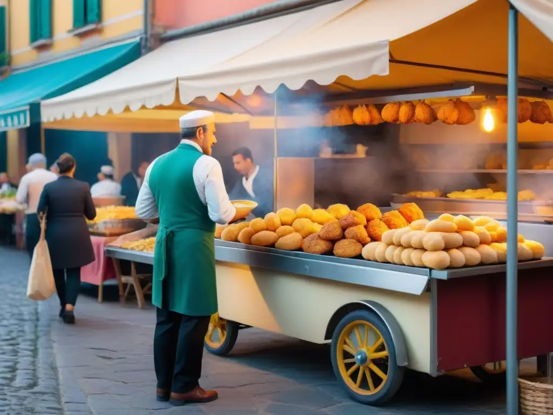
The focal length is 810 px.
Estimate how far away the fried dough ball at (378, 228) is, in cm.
598.4
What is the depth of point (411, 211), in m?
6.391
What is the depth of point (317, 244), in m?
6.078
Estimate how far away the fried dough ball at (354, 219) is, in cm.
605.9
